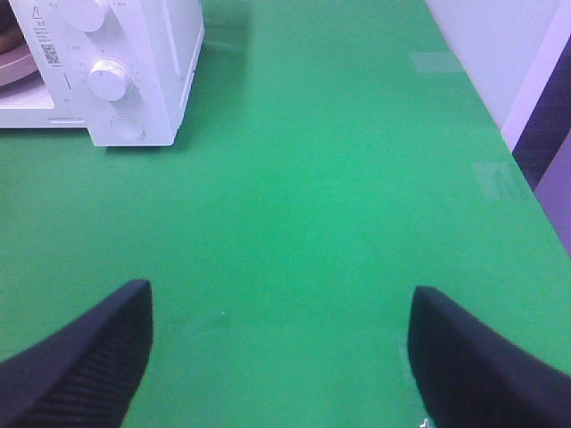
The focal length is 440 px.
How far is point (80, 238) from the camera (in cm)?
43.7
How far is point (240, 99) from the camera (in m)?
0.592
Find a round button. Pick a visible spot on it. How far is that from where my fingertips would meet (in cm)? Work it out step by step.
Where the fingertips would meet: at (286, 313), depth ≈ 12.0 cm
Round button: at (86, 15), depth ≈ 38.7 cm
Ahead = object depth - fingertip depth = 38.7 - 12.0 = 26.7 cm
Right of the fingertips ≈ -17.2 cm
Down from the fingertips ≈ -18.8 cm
Total distance = √(ahead² + right² + down²) = √(26.7² + (-17.2)² + (-18.8)²) = 36.9 cm
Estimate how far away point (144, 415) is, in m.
0.328
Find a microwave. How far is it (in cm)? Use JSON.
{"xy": [105, 67], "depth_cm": 42.7}
